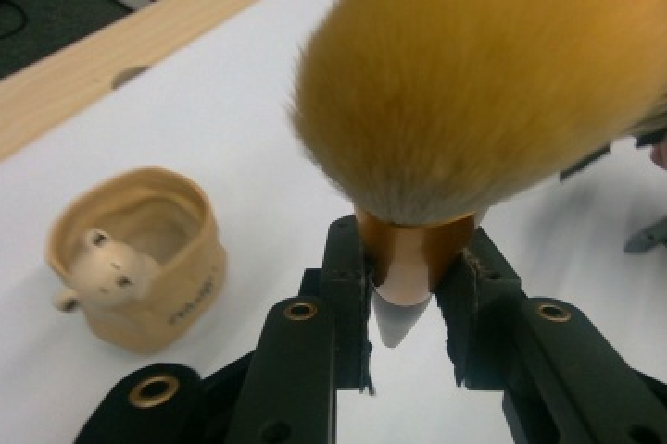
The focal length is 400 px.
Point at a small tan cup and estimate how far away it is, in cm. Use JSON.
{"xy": [136, 252], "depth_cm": 17.7}
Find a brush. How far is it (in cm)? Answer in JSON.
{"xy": [464, 93], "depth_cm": 5.2}
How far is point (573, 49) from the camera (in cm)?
5.0
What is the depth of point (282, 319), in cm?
7.0
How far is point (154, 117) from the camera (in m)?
0.338
